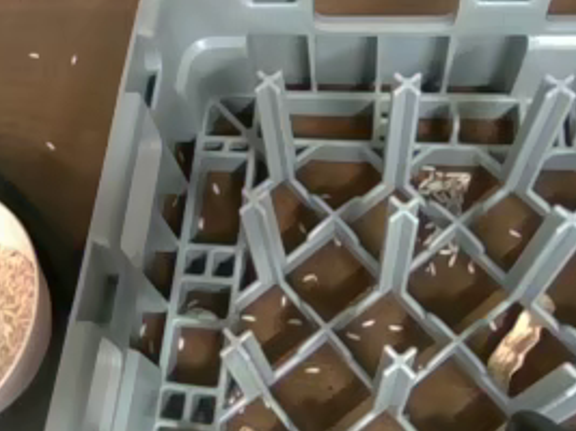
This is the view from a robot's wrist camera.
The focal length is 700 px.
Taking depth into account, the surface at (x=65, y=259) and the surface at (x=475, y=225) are 8 inches apart.
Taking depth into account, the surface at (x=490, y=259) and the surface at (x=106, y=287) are 7 inches apart.
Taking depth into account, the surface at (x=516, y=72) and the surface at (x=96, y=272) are 9 inches apart.
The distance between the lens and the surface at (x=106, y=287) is 10 inches.
